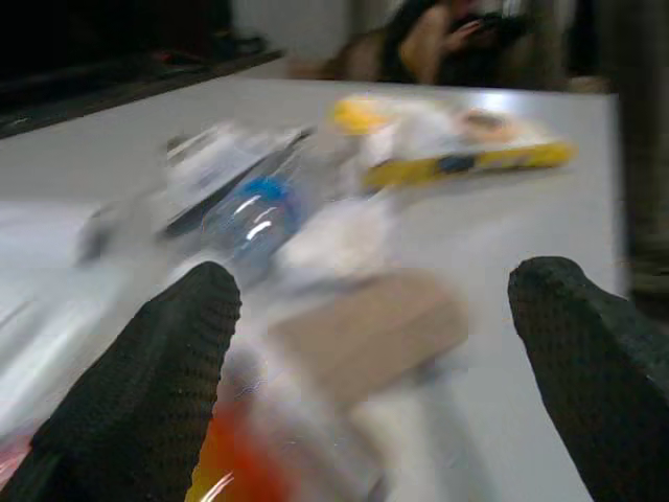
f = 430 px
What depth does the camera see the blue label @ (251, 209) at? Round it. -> 24 cm.
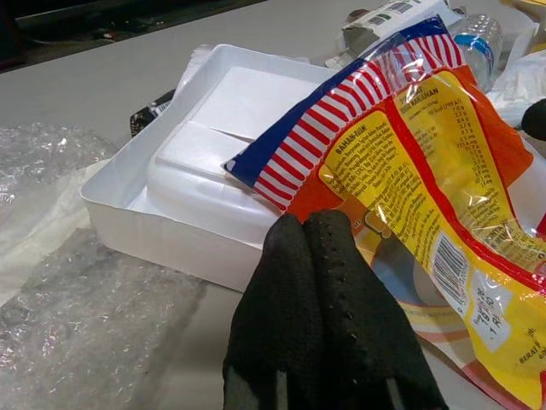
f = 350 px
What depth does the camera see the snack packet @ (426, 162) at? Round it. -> 13 cm.
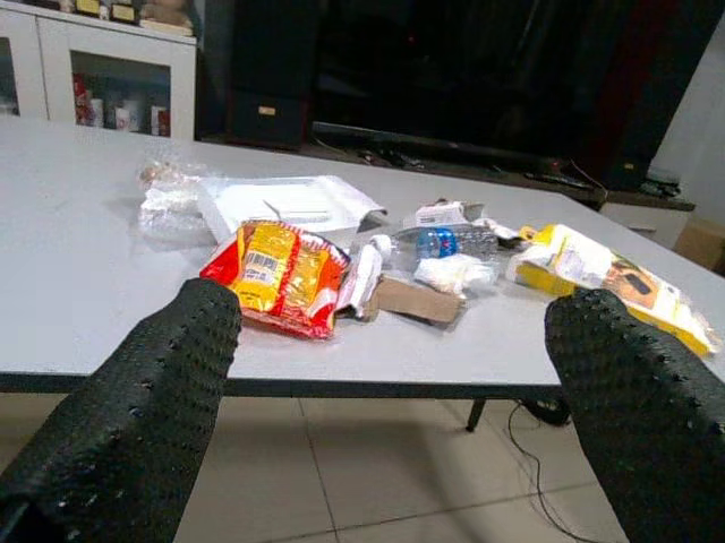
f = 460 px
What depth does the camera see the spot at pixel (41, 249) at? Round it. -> 41 cm.
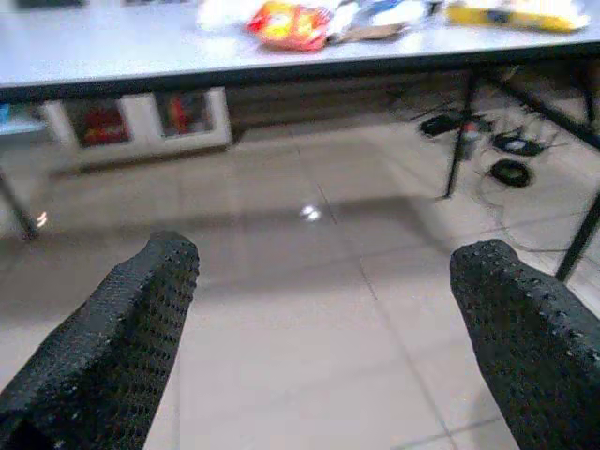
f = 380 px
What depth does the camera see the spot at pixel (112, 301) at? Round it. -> 7 cm.
